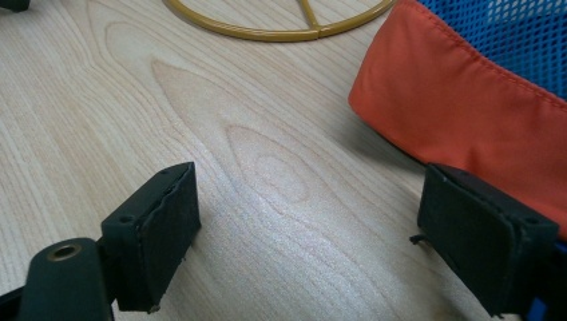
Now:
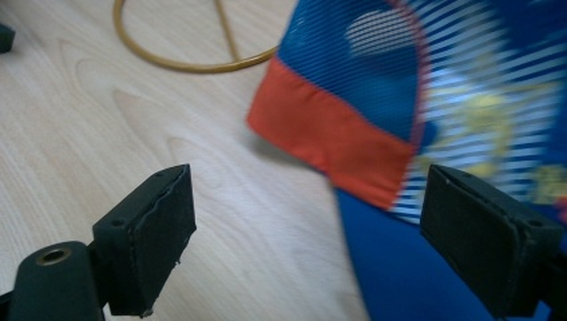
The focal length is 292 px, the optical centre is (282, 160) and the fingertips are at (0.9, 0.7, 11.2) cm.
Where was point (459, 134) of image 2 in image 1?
out of view
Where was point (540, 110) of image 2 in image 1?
out of view
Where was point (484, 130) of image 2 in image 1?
out of view
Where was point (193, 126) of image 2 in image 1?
[259, 111]
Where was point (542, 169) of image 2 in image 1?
out of view
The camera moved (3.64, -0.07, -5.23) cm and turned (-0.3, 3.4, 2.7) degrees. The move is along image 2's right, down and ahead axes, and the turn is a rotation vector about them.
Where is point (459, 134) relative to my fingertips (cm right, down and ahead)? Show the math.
In image 1: out of view, so can't triangulate
Depth by eye: about 11.2 cm
Right of the camera = (x - centre x) * depth / focal length = (459 - 282) * 11.2 / 292 = 6.8 cm
Down from the camera = (y - centre y) * depth / focal length = (134 - 160) * 11.2 / 292 = -1.0 cm
From the fingertips = (right, down, depth) - fingertips = (6.8, -1.0, 11.2) - (0.9, 0.7, 11.2) = (5.9, -1.7, 0.0) cm
Is that point where the fingertips would close? no
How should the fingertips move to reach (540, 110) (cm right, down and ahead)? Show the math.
In image 1: out of view, so can't triangulate
Depth by eye: about 9.6 cm
Right of the camera: about 8.6 cm
Down from the camera: about -1.7 cm
From the fingertips = (right, down, depth) - fingertips = (8.6, -1.7, 9.6) - (0.9, 0.7, 11.2) = (7.7, -2.4, -1.6) cm
Is that point where the fingertips would close? no
